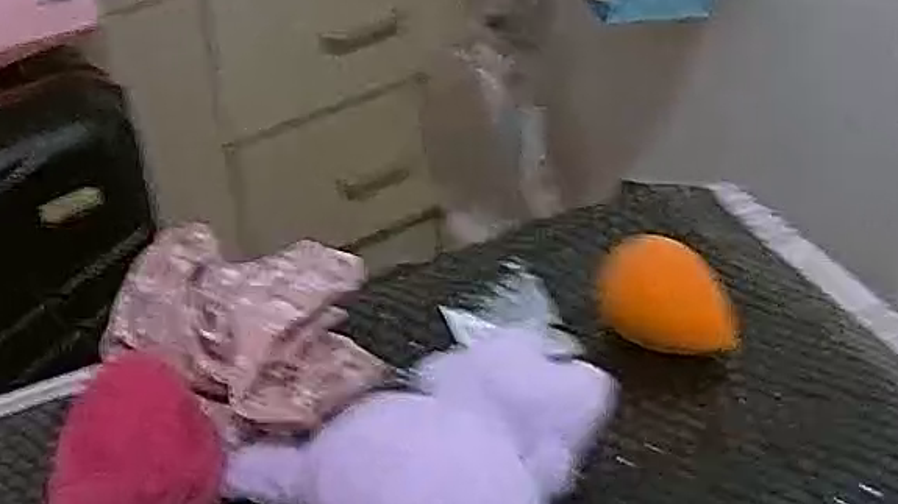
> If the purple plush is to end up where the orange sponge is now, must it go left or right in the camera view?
right
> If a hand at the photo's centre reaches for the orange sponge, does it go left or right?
right
